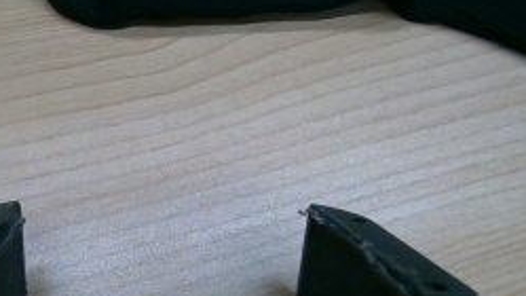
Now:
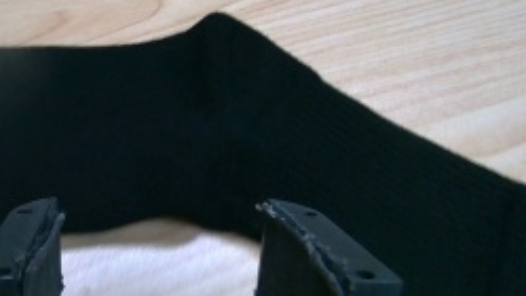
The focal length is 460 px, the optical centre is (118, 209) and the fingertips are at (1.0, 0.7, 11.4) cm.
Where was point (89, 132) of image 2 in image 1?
out of view
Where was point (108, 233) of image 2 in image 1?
[319, 21]
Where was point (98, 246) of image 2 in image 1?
[310, 29]
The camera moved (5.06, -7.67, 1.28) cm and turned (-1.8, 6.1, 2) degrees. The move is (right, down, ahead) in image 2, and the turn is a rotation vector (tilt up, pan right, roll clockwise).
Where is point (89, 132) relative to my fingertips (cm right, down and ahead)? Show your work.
In image 1: out of view, so can't triangulate
Depth by eye: about 15.6 cm
Right of the camera = (x - centre x) * depth / focal length = (89 - 118) * 15.6 / 460 = -1.0 cm
Down from the camera = (y - centre y) * depth / focal length = (132 - 209) * 15.6 / 460 = -2.6 cm
From the fingertips = (right, down, depth) - fingertips = (-1.0, -2.6, 15.6) - (1.0, 0.7, 11.4) = (-2.0, -3.3, 4.2) cm
If I closed now, would that point be between the fingertips? no
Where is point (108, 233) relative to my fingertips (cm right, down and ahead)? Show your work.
In image 1: (319, 21)
Lens distortion: small
Corrected for the turn = (319, 21) rotated by (1.8, -6.1, -2) degrees = (259, 6)
Shift in y = 6 - 233 = -227 px
Pixels from centre = 6 - 209 = -203 px
Depth = (focal length * move down - pixels from centre * move ahead) / shift = (460 * (-7.67) - (-203) * 1.28) / (-227) = (-3528.2 - (-259.84)) / (-227) = -3268.36 / (-227) = 14.4 cm
Right of the camera = (x - centre x) * depth / focal length = (108 - 118) * 14.4 / 460 = -0.3 cm
Down from the camera = (y - centre y) * depth / focal length = (233 - 209) * 14.4 / 460 = 0.8 cm
From the fingertips = (right, down, depth) - fingertips = (-0.3, 0.8, 14.4) - (1.0, 0.7, 11.4) = (-1.3, 0.1, 3.0) cm
If I closed now, would that point be between the fingertips? no
